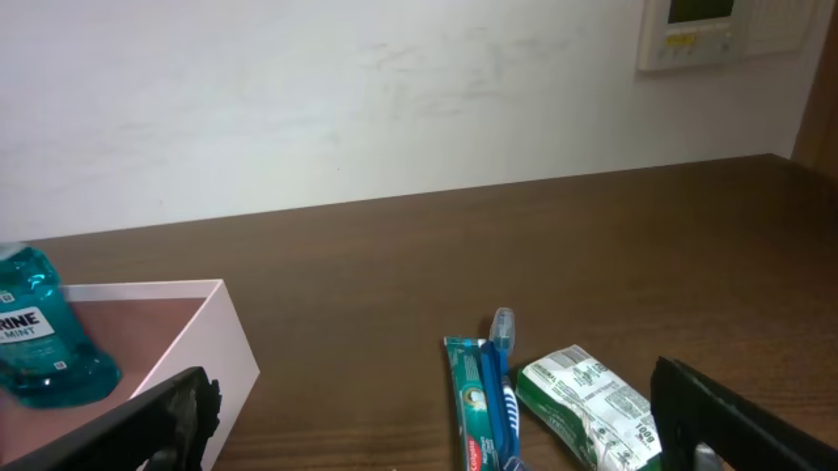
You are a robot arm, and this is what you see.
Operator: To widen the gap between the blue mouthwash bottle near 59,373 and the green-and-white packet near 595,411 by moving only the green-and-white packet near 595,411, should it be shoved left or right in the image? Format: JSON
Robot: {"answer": "right"}
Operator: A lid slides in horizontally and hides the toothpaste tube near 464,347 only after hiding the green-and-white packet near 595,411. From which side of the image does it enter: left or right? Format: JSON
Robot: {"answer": "right"}
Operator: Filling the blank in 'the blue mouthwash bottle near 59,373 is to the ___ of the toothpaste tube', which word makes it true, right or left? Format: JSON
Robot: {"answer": "left"}
